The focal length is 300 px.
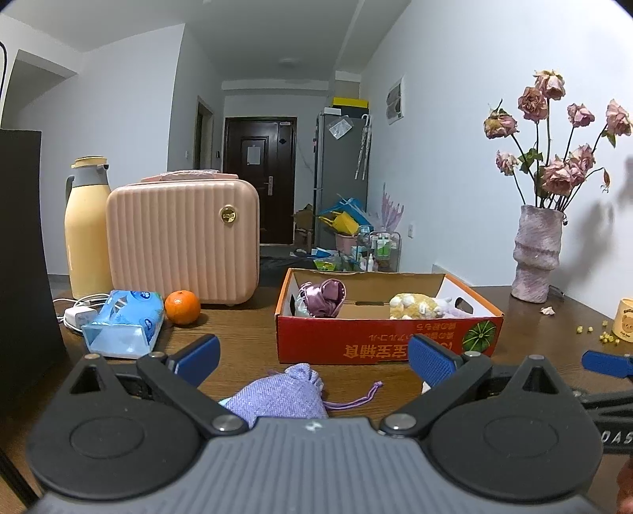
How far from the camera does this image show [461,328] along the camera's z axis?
0.366m

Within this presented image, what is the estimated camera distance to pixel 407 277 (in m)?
0.581

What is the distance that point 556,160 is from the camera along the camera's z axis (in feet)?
1.383

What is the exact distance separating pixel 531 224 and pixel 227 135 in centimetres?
473.8

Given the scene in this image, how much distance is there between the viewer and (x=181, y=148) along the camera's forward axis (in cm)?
269.0

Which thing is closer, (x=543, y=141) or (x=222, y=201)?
(x=222, y=201)

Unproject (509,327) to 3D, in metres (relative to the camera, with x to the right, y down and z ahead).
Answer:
(0.382, 0.125, 0.482)

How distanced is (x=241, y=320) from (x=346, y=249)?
7.652 ft

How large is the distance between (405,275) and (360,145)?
272.9cm

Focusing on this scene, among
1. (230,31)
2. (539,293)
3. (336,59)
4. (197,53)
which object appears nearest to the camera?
(539,293)

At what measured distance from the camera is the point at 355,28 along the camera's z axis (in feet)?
7.081

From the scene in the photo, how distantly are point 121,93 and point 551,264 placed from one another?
339.0 centimetres

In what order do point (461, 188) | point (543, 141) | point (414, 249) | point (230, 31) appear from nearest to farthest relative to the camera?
point (543, 141) → point (461, 188) → point (414, 249) → point (230, 31)

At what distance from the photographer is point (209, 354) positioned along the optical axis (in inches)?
4.88

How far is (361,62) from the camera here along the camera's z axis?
2917 millimetres

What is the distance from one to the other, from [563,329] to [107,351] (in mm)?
827

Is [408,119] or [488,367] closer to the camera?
[488,367]

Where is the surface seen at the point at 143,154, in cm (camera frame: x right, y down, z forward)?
(-160.8, -103.5, 231.0)

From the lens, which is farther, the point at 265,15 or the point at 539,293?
the point at 265,15

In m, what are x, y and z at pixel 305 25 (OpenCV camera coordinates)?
(-0.094, -2.433, 2.285)

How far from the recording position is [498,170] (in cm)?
101.9

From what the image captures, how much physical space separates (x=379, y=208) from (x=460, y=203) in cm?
134.4

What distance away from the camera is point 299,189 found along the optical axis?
4.748 m
